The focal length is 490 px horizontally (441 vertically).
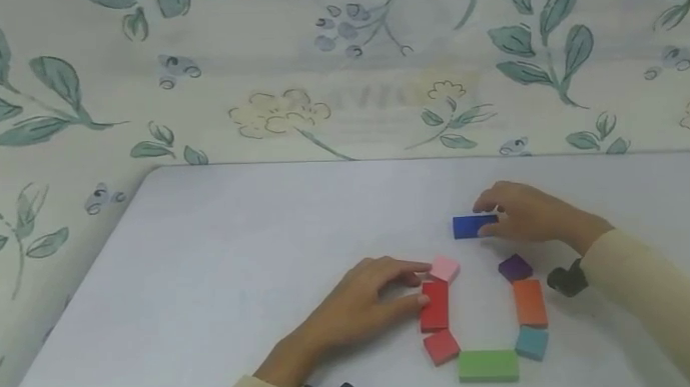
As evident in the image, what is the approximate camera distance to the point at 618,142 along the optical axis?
25.64 inches

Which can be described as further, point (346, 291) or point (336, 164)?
point (336, 164)

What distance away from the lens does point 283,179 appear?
0.746m

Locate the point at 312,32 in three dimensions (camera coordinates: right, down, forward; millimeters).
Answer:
(-37, -207, 576)

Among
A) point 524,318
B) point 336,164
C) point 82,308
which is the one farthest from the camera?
point 336,164

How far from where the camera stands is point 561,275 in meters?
0.500

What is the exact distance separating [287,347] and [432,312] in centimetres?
15.5

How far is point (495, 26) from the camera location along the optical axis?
0.536 metres

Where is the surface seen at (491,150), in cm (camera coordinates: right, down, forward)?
(21.6, -7.0, 70.0)

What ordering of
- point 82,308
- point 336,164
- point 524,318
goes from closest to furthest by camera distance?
point 524,318, point 82,308, point 336,164

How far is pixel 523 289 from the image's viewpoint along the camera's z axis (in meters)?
0.544

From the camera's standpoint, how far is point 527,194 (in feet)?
1.713

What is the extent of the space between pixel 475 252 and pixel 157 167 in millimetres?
491

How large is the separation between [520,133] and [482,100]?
0.291 ft

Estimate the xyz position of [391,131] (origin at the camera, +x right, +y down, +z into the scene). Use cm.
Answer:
(6.5, -9.6, 68.6)

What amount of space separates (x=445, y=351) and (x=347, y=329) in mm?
107

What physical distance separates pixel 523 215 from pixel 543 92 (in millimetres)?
204

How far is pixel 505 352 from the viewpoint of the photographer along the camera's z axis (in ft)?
1.642

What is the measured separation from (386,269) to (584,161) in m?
0.371

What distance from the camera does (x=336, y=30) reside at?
571mm

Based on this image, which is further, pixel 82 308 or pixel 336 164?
pixel 336 164

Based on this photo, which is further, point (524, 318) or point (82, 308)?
point (82, 308)

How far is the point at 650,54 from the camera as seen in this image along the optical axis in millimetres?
537
